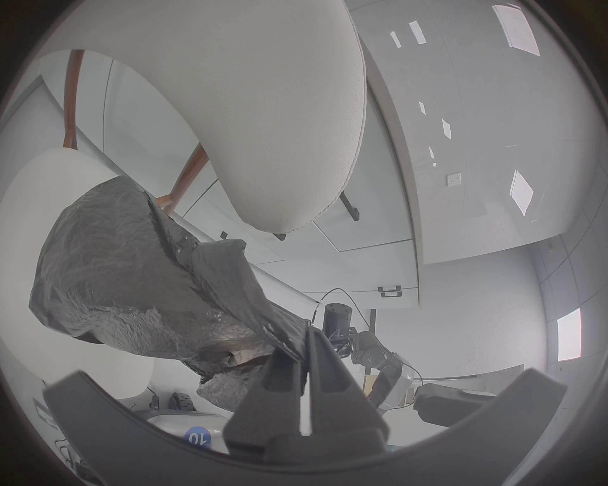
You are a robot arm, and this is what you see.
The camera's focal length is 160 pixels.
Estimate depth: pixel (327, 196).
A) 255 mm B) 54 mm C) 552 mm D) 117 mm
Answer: D) 117 mm
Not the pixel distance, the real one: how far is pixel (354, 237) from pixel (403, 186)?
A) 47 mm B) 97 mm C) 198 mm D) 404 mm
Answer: C) 198 mm
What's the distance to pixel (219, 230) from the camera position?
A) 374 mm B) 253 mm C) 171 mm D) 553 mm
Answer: D) 553 mm
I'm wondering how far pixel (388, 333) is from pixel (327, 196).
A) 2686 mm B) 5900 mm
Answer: A) 2686 mm
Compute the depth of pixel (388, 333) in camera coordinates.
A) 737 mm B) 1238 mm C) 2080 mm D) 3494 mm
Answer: C) 2080 mm
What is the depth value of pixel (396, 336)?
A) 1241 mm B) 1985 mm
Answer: B) 1985 mm
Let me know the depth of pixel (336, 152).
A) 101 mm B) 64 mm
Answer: A) 101 mm
